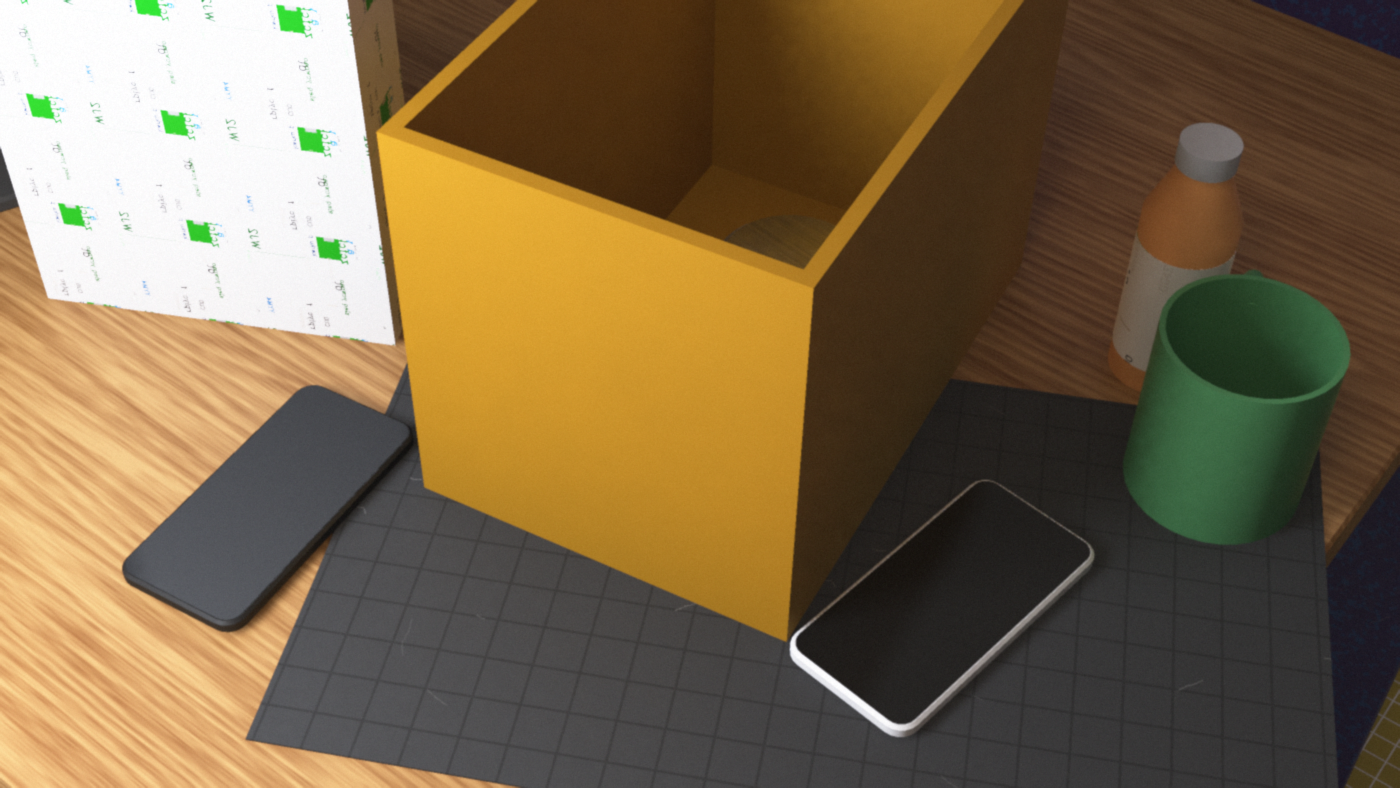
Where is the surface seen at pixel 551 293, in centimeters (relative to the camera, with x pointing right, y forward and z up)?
(-6.2, 79.3, 4.2)

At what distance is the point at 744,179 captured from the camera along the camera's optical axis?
1106 mm

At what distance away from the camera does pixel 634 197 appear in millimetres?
1028

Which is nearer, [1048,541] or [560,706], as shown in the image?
[560,706]

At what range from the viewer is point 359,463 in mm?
937

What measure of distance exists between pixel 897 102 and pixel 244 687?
457 mm

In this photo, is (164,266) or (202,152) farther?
(164,266)

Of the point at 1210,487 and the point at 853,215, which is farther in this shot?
the point at 1210,487

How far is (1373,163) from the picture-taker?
113.1 cm

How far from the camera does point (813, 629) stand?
868 millimetres

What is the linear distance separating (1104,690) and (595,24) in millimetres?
394

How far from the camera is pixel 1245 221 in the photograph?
42.99 inches

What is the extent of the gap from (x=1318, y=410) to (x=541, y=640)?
37.1 centimetres

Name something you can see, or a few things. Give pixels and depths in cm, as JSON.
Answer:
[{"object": "mug", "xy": [1224, 438], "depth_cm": 86.9}, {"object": "phone", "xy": [267, 508], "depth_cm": 91.5}]

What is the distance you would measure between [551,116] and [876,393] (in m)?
0.205

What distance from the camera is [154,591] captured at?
880 millimetres

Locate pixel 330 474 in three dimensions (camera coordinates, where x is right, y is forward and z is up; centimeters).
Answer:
(-18.2, 93.1, -4.0)

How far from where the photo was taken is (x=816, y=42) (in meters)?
1.019
